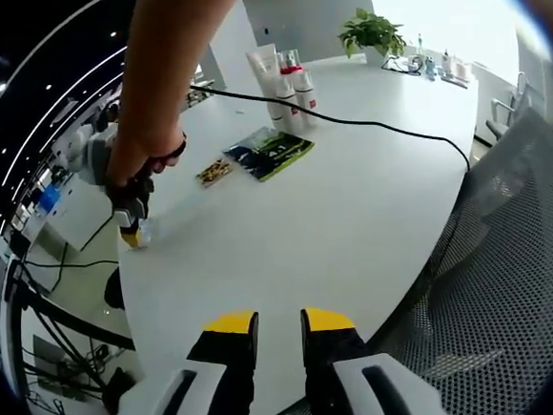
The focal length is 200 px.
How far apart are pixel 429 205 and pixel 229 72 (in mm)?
2944

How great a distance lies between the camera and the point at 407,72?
26.35 inches

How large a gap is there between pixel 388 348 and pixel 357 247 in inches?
4.19

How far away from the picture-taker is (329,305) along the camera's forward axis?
161 millimetres

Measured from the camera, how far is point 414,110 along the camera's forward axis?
371 mm

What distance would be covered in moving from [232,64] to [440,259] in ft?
9.99

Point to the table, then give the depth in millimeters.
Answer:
[362,217], 213 millimeters

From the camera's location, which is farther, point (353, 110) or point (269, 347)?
point (353, 110)

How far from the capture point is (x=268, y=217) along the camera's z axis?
0.25 meters

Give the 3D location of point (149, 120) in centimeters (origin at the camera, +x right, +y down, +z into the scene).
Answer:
(-10.4, -7.3, 13.0)

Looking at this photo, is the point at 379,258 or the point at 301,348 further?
the point at 379,258

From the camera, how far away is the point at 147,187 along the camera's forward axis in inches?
9.40

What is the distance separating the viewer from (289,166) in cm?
31.1

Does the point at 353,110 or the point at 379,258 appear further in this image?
the point at 353,110

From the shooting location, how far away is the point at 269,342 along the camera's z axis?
15.0 centimetres

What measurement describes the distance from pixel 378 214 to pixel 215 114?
66.0cm

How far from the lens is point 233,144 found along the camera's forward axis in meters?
0.42

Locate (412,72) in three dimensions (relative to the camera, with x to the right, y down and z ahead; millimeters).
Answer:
(669, -682, 660)
